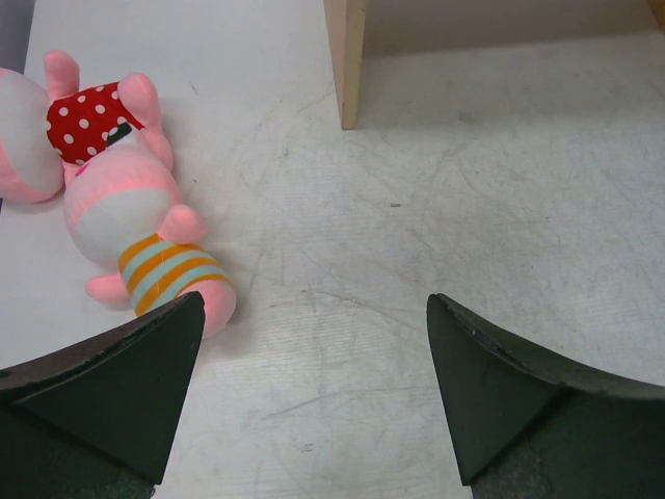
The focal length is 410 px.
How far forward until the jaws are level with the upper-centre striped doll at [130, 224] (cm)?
Depth-wise, along the approach, the upper-centre striped doll at [130, 224] lies in front of the fingers by 12.7 centimetres.

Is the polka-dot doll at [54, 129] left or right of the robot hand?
In this image, the polka-dot doll at [54, 129] sits on the gripper's left.

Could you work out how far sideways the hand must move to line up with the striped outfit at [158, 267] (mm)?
The horizontal offset in the image from the tool tip to the striped outfit at [158, 267] is 125 millimetres to the left.

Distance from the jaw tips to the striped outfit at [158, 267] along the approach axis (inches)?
The striped outfit at [158, 267] lies ahead of the gripper tips, along the gripper axis, by 4.0 inches.

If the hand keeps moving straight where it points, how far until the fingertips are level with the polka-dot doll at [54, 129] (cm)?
Looking down the gripper's axis, the fingertips are behind the polka-dot doll at [54, 129] by 22.6 centimetres.

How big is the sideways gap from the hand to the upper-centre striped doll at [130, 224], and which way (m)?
The left/right gap between the gripper fingers and the upper-centre striped doll at [130, 224] measures 0.147 metres to the left.

